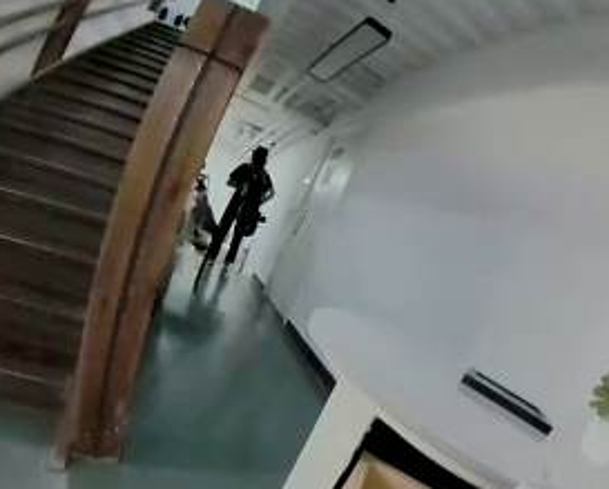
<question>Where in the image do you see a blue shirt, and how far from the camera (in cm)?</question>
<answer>I can't tell, because I don't see any blue shirt.</answer>
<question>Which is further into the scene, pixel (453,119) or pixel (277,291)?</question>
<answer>Pixel (277,291)</answer>
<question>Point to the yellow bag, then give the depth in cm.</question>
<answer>I can't answer that: there isn't a yellow bag in the photo.</answer>
